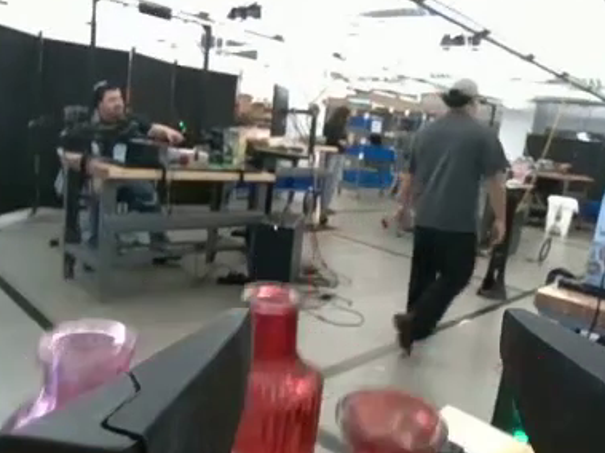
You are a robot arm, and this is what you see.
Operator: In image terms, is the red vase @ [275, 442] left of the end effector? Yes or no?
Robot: Yes
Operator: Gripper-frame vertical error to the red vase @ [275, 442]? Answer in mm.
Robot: down by 108
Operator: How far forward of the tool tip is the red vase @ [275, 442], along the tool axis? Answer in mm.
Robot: 90
